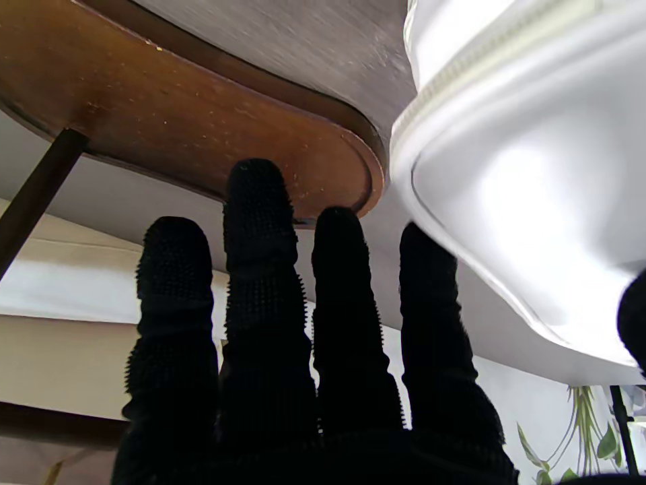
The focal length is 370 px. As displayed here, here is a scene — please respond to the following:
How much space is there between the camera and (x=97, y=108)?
0.669ft

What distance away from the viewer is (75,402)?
331 mm

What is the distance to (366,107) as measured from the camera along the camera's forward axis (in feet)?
0.613

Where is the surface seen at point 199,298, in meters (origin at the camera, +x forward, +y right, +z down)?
(0.100, -0.033, 0.015)

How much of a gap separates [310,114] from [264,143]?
3.7cm

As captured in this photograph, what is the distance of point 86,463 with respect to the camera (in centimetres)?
17.7

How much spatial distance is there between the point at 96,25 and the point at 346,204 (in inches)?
6.26

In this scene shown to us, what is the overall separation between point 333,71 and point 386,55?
2.6 centimetres

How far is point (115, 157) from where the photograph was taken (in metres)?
0.243

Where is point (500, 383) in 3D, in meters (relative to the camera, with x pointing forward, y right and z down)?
(0.699, 0.342, 0.271)

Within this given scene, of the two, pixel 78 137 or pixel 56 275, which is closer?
pixel 78 137

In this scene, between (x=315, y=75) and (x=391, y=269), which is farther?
(x=391, y=269)

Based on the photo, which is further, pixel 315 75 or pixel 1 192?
pixel 1 192

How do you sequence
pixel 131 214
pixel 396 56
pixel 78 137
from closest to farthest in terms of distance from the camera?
pixel 396 56
pixel 78 137
pixel 131 214

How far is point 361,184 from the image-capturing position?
0.735ft

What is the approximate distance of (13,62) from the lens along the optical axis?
184 millimetres

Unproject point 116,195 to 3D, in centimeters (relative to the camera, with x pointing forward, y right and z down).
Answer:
(30.7, -17.0, -3.9)

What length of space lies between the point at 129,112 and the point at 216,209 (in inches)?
4.37

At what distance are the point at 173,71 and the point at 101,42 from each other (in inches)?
1.23

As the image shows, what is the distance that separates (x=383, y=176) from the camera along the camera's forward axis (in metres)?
0.214

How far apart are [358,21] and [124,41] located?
102 mm

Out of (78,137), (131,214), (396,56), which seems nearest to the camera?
(396,56)

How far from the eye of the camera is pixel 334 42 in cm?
15.7
